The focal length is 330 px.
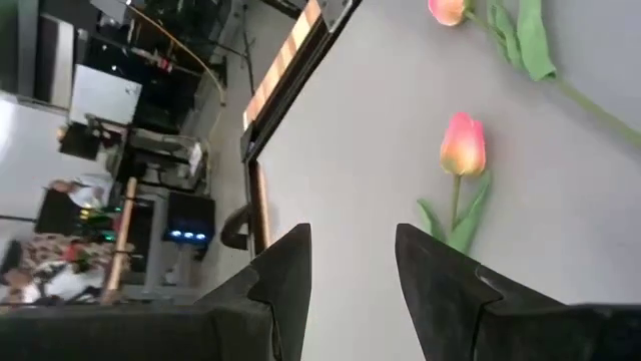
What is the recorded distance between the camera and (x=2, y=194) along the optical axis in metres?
3.286

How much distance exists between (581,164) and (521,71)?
8.0 cm

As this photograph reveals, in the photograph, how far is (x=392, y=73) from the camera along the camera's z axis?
343 millimetres

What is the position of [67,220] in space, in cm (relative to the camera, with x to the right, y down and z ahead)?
(-251.2, 35.7, 315.1)

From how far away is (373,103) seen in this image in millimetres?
358

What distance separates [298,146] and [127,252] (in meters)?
3.147

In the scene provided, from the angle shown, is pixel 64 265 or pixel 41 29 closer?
pixel 64 265

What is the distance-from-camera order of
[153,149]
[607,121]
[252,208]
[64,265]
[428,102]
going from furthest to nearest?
[153,149]
[64,265]
[252,208]
[428,102]
[607,121]

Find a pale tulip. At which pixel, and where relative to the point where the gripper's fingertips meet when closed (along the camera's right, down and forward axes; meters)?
(461, 145), offset (0.086, -0.046, 0.117)

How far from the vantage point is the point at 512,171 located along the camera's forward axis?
22.1 centimetres

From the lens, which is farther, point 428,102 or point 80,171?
point 80,171

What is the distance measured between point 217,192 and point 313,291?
134.13 inches

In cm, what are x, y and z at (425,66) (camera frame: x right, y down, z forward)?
(9.6, -11.1, 30.6)

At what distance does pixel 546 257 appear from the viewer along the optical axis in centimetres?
19.4

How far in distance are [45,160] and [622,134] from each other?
475.0 centimetres

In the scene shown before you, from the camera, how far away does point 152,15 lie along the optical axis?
354.6 cm

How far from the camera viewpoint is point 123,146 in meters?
3.623

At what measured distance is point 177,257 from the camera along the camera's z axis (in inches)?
131.45
